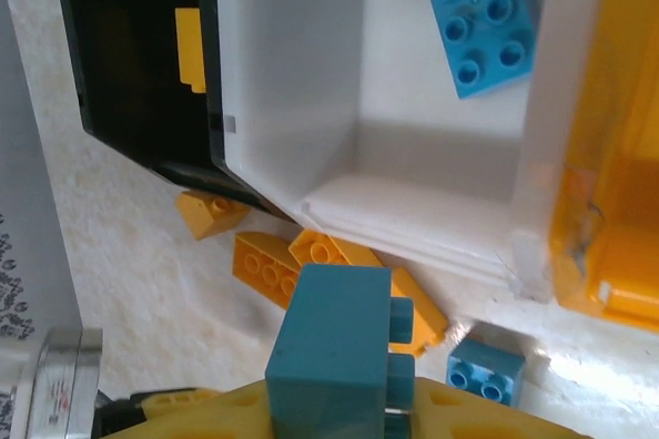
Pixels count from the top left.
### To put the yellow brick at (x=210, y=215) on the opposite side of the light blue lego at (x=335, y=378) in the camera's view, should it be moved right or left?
Right.

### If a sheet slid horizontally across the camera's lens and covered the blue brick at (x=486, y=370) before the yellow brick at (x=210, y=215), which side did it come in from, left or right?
Right.

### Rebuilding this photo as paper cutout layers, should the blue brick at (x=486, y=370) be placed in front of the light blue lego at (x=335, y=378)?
No.

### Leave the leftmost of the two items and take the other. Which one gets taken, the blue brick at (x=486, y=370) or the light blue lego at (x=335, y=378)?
The blue brick.

